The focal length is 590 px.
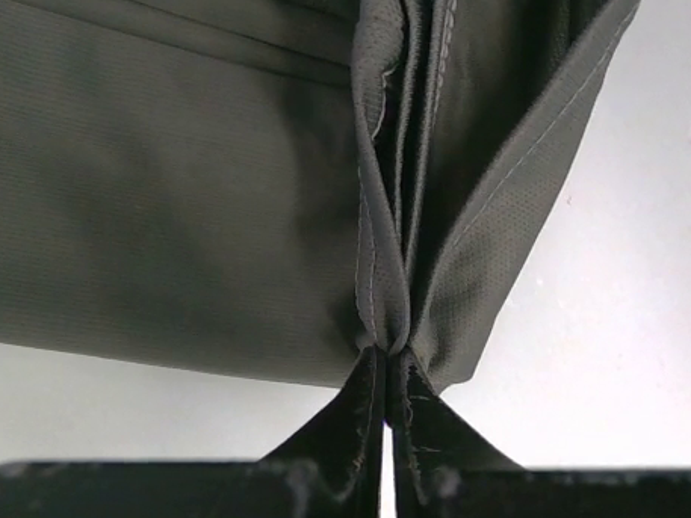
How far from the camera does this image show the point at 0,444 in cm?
17.0

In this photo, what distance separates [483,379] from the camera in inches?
7.51

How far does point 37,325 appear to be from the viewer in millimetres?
156

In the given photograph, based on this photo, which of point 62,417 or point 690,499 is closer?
point 690,499

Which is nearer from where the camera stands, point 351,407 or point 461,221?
point 351,407

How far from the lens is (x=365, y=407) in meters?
0.103

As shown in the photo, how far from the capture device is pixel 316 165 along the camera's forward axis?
6.38 inches

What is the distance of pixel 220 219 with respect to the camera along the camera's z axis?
16.0cm

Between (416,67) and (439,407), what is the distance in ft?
0.272

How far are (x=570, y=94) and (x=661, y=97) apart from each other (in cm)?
5.4

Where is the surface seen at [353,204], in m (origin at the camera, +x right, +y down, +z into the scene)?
(0.002, -0.015, 0.164)

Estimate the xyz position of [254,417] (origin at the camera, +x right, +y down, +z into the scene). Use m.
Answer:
(-0.027, 0.048, 0.181)

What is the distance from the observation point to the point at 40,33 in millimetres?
144

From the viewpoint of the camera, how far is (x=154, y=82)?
0.151 m

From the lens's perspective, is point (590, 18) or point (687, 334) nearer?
point (590, 18)

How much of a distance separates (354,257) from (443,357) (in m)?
0.037

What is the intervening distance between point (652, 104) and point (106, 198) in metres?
0.159

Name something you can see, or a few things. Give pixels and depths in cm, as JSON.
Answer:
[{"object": "hem", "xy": [393, 272], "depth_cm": 14.7}]
